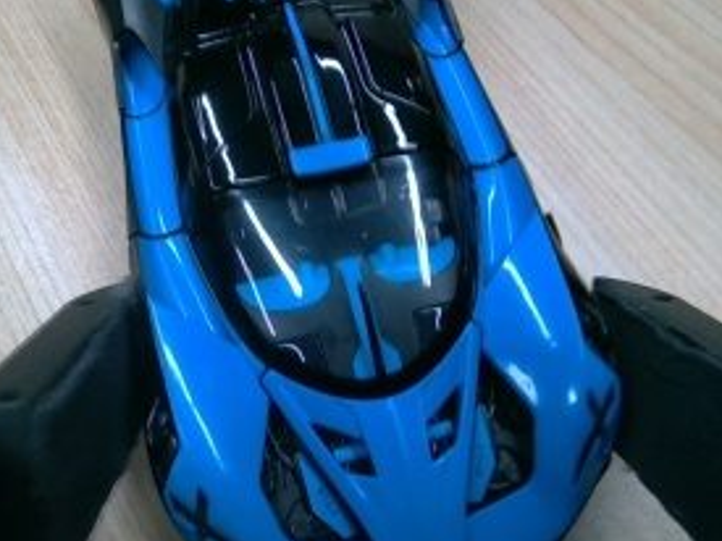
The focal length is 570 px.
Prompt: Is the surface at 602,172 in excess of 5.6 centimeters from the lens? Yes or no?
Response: Yes

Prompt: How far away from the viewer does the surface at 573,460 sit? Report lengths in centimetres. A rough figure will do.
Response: 7 centimeters

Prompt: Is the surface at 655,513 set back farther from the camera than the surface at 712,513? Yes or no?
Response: Yes

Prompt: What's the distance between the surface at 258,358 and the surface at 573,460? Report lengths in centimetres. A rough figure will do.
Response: 4 centimeters

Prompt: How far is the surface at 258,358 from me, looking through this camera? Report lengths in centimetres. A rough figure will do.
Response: 7 centimeters

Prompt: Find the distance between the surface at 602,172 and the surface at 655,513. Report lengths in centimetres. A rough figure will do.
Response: 7 centimeters

